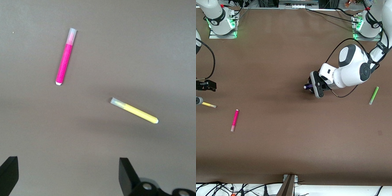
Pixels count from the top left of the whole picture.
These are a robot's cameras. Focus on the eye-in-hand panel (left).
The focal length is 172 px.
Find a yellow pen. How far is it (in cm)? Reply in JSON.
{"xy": [134, 110], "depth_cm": 43.3}
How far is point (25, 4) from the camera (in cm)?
37.8
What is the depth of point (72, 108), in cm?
43.9
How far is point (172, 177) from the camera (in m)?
0.488
